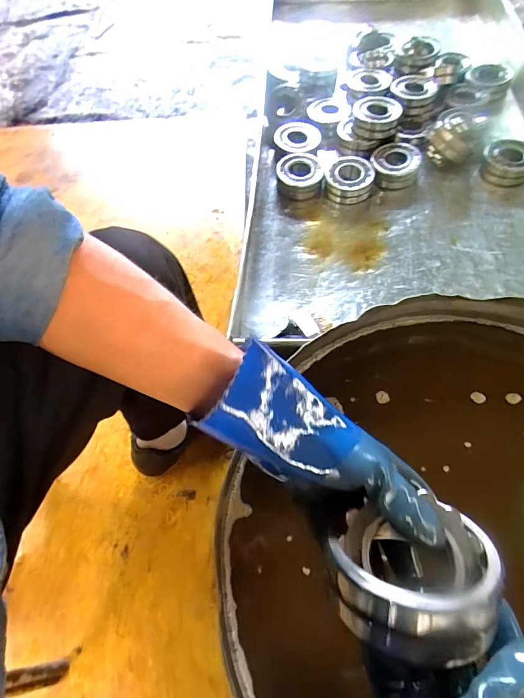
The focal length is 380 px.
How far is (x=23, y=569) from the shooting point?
723mm

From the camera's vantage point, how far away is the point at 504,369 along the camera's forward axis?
1.659 ft

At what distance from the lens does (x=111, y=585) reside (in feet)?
2.30

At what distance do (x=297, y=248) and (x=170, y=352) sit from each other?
2.225 ft

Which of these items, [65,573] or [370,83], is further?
[370,83]

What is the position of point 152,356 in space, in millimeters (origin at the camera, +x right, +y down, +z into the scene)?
(-83, 5, 289)

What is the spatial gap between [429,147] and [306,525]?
3.019ft

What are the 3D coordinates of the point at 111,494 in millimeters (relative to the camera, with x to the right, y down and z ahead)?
(-305, 295, 773)

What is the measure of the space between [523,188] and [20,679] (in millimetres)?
1373

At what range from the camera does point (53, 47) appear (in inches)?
71.82

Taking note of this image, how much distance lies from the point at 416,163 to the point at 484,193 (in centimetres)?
18.0

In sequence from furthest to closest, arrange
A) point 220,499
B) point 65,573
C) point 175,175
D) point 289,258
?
point 175,175 > point 289,258 > point 65,573 > point 220,499

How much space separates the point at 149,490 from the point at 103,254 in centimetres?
61.8

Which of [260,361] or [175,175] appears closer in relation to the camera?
[260,361]

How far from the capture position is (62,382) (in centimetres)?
37.0

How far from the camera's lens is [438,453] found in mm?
456

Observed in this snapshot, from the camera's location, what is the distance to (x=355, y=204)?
38.14 inches

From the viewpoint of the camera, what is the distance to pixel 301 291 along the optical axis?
0.83m

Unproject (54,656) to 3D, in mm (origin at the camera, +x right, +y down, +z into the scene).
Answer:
(-357, 527, 652)

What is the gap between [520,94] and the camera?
3.625ft

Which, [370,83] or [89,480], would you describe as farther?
[370,83]

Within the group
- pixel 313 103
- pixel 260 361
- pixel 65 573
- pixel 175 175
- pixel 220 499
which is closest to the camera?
pixel 260 361

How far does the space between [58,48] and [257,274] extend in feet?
5.93
